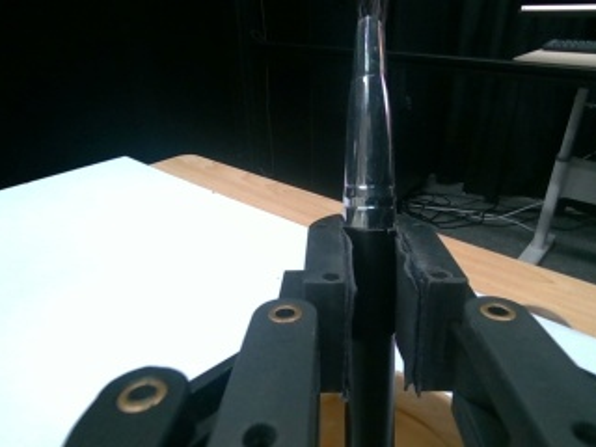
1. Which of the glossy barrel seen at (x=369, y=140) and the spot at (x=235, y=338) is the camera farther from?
Comparing the spot at (x=235, y=338) and the glossy barrel seen at (x=369, y=140), the more distant object is the spot at (x=235, y=338).
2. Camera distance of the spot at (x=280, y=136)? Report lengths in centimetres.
The distance between the lens and the spot at (x=280, y=136) is 152.3 centimetres.
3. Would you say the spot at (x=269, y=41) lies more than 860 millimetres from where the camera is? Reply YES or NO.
YES
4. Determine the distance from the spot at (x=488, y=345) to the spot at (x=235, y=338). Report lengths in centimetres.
As the crow flies, the spot at (x=488, y=345) to the spot at (x=235, y=338) is 23.0 centimetres.
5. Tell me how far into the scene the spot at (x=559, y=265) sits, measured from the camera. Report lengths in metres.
The distance from the camera to the spot at (x=559, y=265) is 1.406 metres.
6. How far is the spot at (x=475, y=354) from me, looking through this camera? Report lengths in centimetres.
The spot at (x=475, y=354) is at a depth of 6.2 centimetres.
